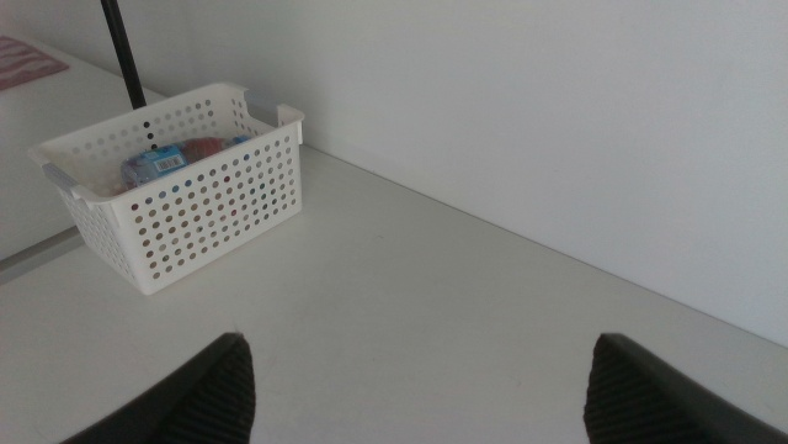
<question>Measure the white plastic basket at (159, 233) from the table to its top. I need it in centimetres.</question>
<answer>13.9 cm</answer>
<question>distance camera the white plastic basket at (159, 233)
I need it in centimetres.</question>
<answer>60.0 cm</answer>
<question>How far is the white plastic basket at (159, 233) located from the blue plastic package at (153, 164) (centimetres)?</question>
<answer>11.5 cm</answer>
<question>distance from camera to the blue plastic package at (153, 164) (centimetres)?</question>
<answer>67.2 cm</answer>
